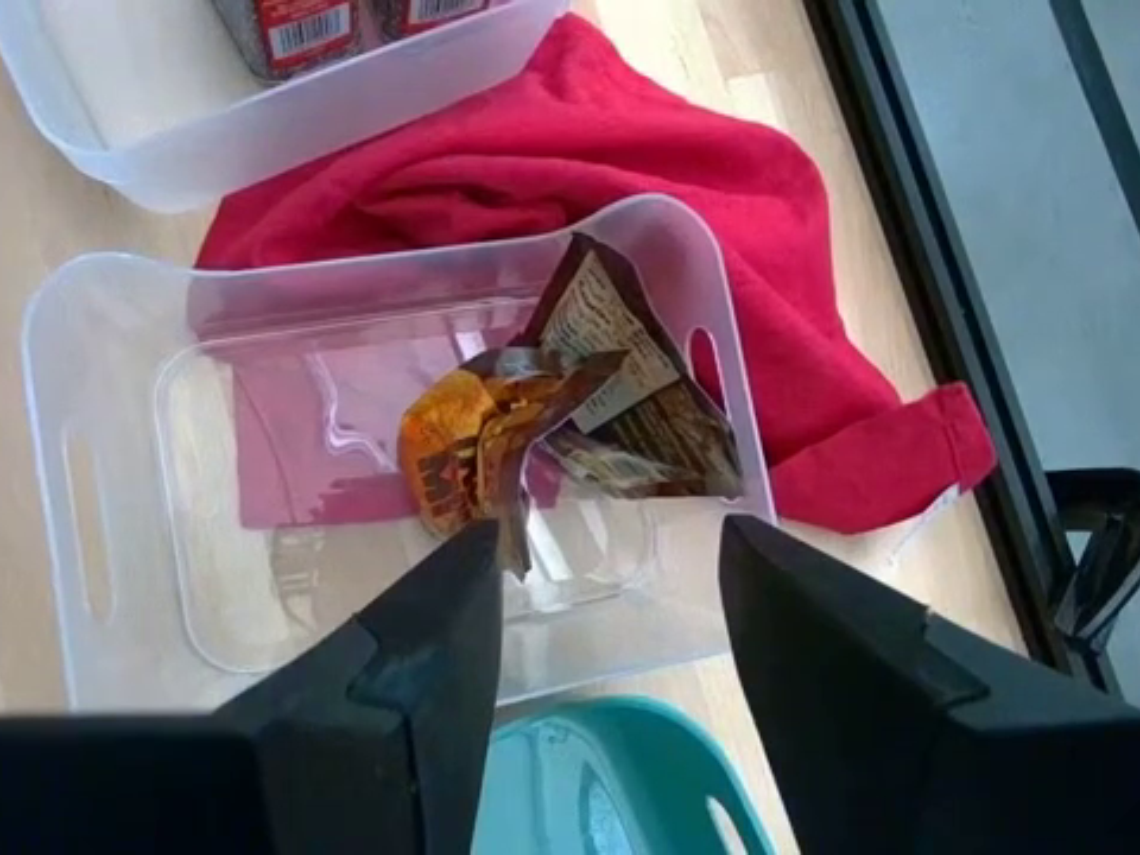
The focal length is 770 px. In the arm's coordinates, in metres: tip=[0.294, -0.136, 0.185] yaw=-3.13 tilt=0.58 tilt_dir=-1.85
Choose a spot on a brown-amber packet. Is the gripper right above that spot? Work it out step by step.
Brown-amber packet: at (490, 440)
Where the gripper would land: (467, 569)
Offset right in the image ≈ -0.004 m
Offset up in the image ≈ 0.034 m
Image right, in the arm's axes = (cos(yaw), sin(yaw)) = (cos(-3.13), sin(-3.13)) = (-1.000, -0.012)
Image up, in the arm's axes = (-sin(yaw), cos(yaw)) = (0.012, -1.000)
Move = offset right · image right + offset up · image up = -0.004 · (-1.000, -0.012) + 0.034 · (0.012, -1.000) = (0.004, -0.034) m
Goal = tip + move = (0.294, -0.136) + (0.004, -0.034) = (0.298, -0.170) m
Distance to move = √(0.004² + (-0.034)²) = 0.034 m
Lined up (within 0.02 m)? 0.034 ≥ 0.02, so no
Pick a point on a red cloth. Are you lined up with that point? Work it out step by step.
Red cloth: at (559, 167)
Where the gripper would land: (467, 569)
Offset right in the image ≈ 0.019 m
Offset up in the image ≈ 0.126 m
Image right, in the arm's axes = (cos(yaw), sin(yaw)) = (cos(-3.13), sin(-3.13)) = (-1.000, -0.012)
Image up, in the arm's axes = (-sin(yaw), cos(yaw)) = (0.012, -1.000)
Move = offset right · image right + offset up · image up = 0.019 · (-1.000, -0.012) + 0.126 · (0.012, -1.000) = (-0.017, -0.126) m
Goal = tip + move = (0.294, -0.136) + (-0.017, -0.126) = (0.277, -0.262) m
Distance to move = √((-0.017)² + (-0.126)²) = 0.127 m
Lined up (within 0.02 m)? 0.127 ≥ 0.02, so no
